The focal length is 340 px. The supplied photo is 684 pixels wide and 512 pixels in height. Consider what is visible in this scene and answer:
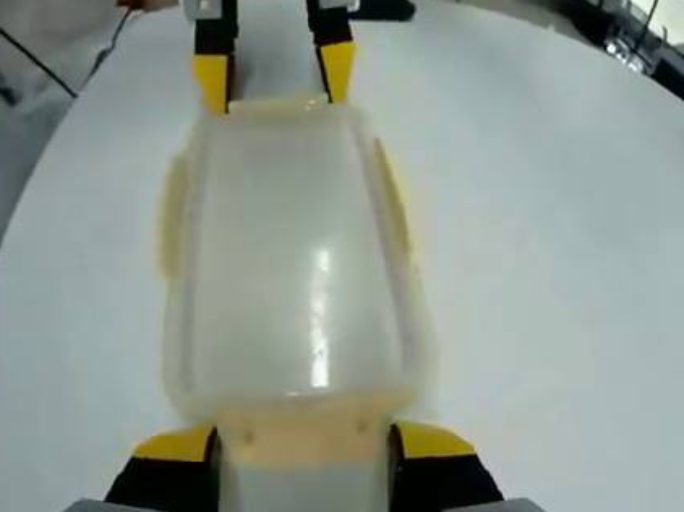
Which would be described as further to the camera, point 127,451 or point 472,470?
point 127,451

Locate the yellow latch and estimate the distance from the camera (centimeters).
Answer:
(303, 441), 11.0 centimeters

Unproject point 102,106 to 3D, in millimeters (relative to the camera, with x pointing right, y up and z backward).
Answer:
(-194, 129, -215)

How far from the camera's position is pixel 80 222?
0.159m

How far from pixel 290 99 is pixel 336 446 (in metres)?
0.209

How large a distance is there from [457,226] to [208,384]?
0.143 m

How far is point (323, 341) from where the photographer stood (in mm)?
139

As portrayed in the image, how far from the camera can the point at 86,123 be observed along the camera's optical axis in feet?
0.668

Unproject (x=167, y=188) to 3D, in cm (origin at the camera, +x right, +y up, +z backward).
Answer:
(-9.7, 3.9, -17.3)

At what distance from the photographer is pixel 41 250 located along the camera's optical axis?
0.147 m

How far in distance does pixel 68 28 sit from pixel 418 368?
2.613ft

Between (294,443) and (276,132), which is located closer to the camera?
(294,443)

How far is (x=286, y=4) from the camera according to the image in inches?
12.74

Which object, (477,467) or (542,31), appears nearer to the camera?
(477,467)

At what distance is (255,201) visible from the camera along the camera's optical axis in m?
0.167

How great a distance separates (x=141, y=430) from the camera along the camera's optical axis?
11.2 centimetres

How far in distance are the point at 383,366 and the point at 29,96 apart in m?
0.690

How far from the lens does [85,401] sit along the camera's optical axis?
113mm
